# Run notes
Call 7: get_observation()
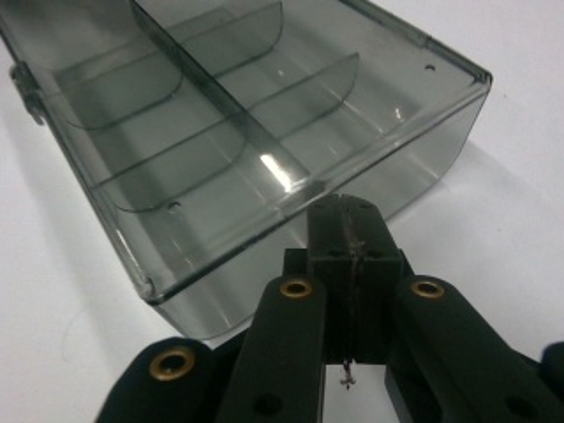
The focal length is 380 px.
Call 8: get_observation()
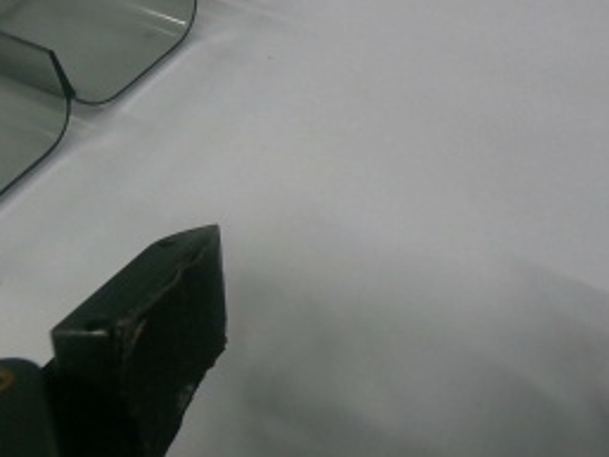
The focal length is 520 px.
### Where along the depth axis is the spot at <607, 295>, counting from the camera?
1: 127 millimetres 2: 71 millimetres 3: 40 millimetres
1

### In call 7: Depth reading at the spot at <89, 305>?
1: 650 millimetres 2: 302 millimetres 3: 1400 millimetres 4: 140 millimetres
4

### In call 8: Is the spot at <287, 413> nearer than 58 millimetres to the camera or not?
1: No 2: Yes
1

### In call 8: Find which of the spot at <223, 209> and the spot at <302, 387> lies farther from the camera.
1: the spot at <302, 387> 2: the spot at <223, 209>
2

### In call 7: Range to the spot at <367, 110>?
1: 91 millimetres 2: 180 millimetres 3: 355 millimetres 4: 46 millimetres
2

